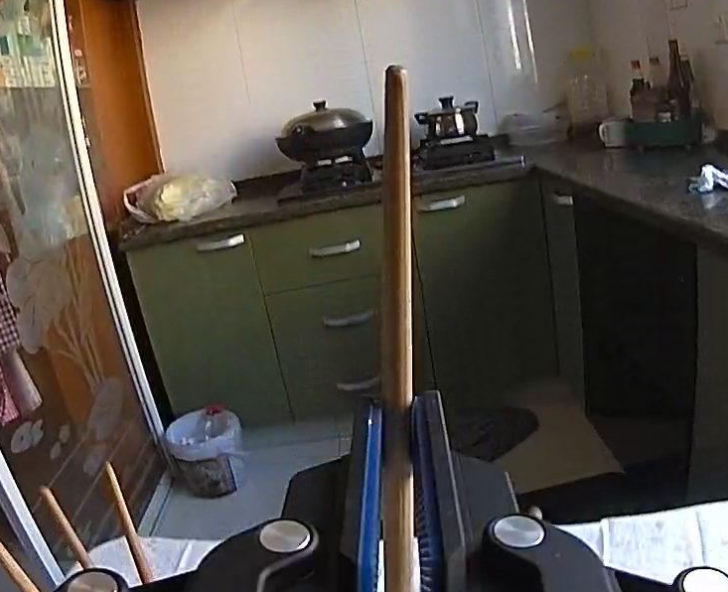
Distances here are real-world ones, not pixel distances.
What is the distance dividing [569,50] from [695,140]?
0.78 metres

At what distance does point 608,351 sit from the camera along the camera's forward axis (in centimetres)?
141.0

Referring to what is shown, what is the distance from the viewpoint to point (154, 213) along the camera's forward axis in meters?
1.82

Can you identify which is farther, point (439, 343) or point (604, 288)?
point (439, 343)

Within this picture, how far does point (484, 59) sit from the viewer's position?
2152 mm

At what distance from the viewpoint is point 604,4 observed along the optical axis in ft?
6.37

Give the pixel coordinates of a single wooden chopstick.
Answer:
[397,259]

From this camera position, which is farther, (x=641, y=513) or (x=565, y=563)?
(x=641, y=513)

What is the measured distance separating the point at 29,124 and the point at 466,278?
1312mm

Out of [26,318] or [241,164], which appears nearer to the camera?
[26,318]

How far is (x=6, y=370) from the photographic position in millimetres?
1129

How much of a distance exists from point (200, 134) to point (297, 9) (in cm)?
59.8

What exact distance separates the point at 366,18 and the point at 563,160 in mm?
947

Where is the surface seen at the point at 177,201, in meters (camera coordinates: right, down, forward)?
(-0.574, -0.287, 1.806)

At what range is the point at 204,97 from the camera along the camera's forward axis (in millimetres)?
2179

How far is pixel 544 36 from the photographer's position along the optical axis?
212.9cm

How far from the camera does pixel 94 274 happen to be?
1.64 metres

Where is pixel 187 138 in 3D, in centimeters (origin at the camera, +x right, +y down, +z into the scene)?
(-67.9, -59.5, 222.0)
